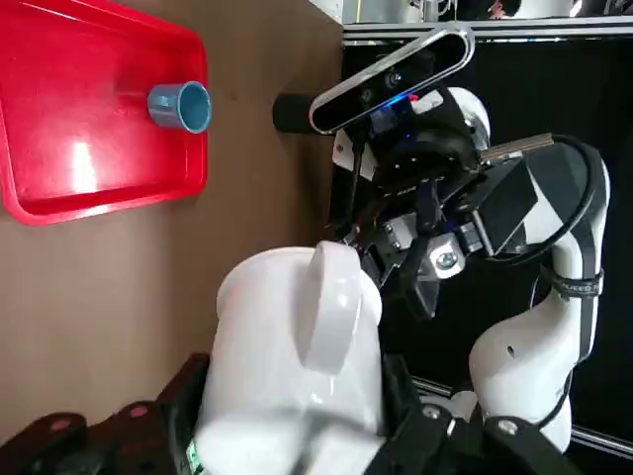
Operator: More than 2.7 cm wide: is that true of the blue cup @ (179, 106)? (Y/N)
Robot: Y
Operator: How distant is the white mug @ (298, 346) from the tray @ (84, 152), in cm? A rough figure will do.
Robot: 53 cm
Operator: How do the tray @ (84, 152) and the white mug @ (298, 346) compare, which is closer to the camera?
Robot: The white mug
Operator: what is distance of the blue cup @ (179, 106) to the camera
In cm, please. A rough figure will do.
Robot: 58 cm
